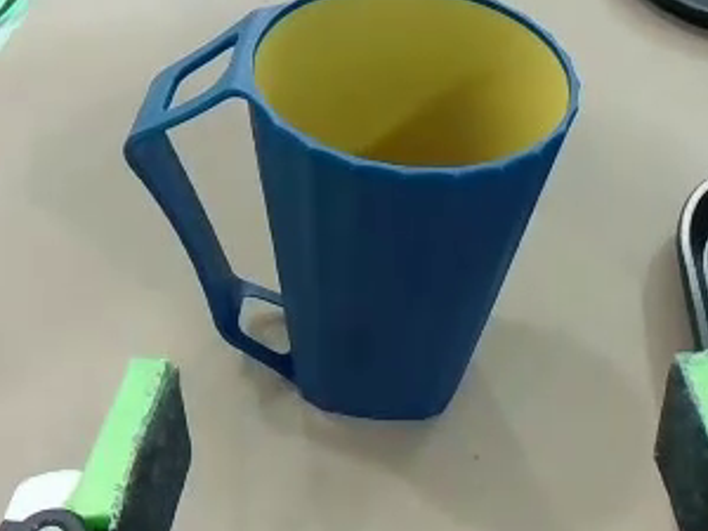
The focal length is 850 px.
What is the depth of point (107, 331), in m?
0.27
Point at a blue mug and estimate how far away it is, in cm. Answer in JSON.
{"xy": [414, 107], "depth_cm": 24.5}
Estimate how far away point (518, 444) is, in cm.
26.1
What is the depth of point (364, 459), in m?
0.25
